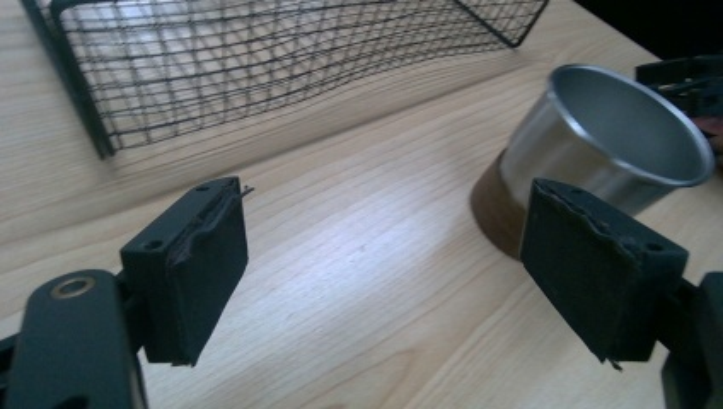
Which is more close to camera, point (328,253) or point (693,91)? Reply in plain English.
The closer one is point (328,253).
Which sits closer to the camera, point (410,53) or point (500,329), in this frame? Reply in plain English.
Point (500,329).
Which object, point (672,282) or point (21,188), has more distance to the camera? Reply in plain English.
It's point (21,188).
i need the depth for point (41,92)
Roughly is fine. Reply in plain English.
Depth: 8in.
Using depth, how far is point (410,53) from point (500,329)? Roughly is fine. Reply in plain English.
roughly 9in
If you stretched a string from point (328,253) straight to point (41,92), how long would it be? Roughly is fine. Reply in plain English.
Close to 7in.
What's the as-the-crow-flies distance from point (672,282) to point (21,188)? Roughly is fine. Reply in plain English.
Roughly 9in in a straight line.
